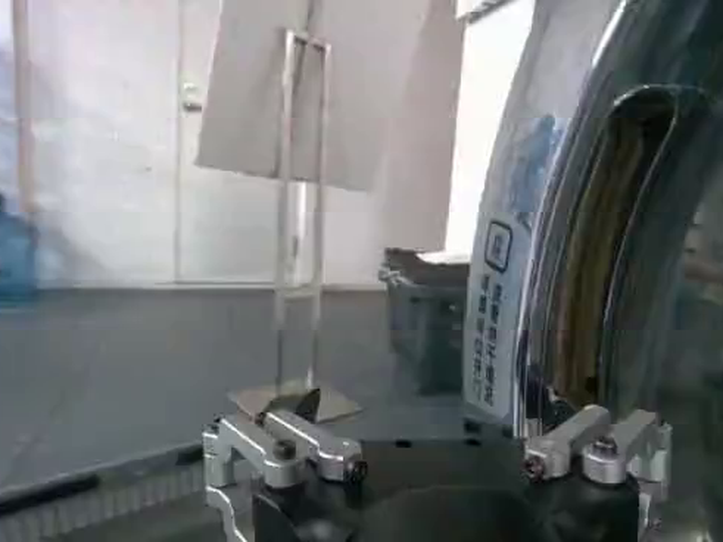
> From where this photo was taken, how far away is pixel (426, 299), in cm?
around 141.4 centimeters
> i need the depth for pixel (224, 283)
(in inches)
around 122.0 inches
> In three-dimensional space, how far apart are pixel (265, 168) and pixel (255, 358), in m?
around 0.798 meters
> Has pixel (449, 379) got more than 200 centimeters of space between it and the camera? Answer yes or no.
no
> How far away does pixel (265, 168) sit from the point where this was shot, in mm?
around 1334 millimeters
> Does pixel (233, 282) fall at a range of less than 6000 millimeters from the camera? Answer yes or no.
yes
